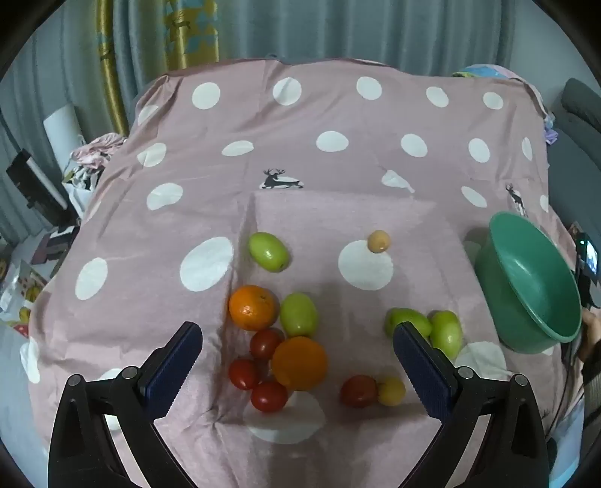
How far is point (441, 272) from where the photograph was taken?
0.238m

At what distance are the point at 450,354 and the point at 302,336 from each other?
147mm

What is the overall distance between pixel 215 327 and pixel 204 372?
4.1 cm

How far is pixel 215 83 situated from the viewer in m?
0.403

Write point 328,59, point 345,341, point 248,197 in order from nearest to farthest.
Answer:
point 345,341, point 248,197, point 328,59

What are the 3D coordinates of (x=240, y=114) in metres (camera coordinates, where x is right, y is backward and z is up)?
(-0.133, -0.446, 0.325)

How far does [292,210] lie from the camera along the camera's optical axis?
299 millimetres

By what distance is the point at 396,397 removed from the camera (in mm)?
156

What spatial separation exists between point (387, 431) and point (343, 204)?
0.879 feet

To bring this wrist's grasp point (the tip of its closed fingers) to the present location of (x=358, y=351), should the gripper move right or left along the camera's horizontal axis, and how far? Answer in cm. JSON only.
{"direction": "right", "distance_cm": 5.8}

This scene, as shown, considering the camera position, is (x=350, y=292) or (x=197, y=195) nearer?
(x=350, y=292)

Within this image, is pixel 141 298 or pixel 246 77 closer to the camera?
pixel 141 298

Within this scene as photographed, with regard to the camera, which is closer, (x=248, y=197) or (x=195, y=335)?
(x=195, y=335)

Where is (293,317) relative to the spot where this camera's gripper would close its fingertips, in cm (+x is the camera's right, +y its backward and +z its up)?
(-0.4, -6.7, -1.9)

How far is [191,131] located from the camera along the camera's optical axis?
440 millimetres

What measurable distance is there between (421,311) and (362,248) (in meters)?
0.107

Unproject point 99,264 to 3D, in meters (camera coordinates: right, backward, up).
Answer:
(-0.293, -0.247, -0.013)

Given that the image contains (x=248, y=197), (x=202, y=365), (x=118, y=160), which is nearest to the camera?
(x=202, y=365)

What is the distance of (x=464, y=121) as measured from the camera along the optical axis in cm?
42.0

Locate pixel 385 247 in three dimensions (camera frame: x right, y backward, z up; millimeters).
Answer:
(107, -270, 11)

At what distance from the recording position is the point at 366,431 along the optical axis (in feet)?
0.424

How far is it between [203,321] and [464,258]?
0.299 meters

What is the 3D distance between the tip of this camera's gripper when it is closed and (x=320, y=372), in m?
0.068

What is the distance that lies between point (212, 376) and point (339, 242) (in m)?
0.210

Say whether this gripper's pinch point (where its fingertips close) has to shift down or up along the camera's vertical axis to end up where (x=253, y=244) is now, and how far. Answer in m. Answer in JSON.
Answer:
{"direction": "up", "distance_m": 0.047}

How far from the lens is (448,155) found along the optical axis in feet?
1.447

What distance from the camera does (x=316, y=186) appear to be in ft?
1.173
